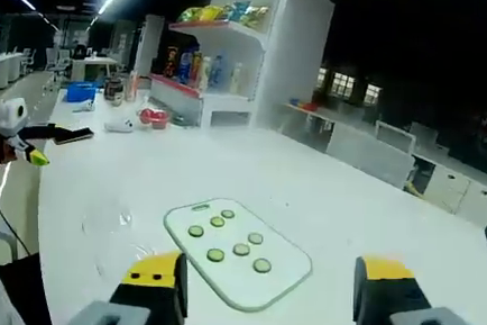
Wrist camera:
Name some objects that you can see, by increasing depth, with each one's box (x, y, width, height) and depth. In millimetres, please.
1. green cucumber slice: [206, 249, 18, 13]; 377 mm
2. green cucumber slice: [252, 259, 20, 14]; 381 mm
3. green cucumber slice: [232, 243, 18, 13]; 409 mm
4. white cutting board: [164, 199, 148, 113]; 450 mm
5. plastic bottle: [197, 56, 15, 36]; 1112 mm
6. white office chair: [327, 123, 87, 66]; 1153 mm
7. plastic bottle: [178, 51, 15, 33]; 1214 mm
8. white display shelf: [169, 21, 98, 31]; 1281 mm
9. plastic bottle: [229, 62, 15, 32]; 1299 mm
10. plastic bottle: [209, 55, 14, 35]; 1405 mm
11. white drawer cabinet: [423, 165, 47, 49]; 1783 mm
12. white office chair: [375, 120, 41, 34]; 2017 mm

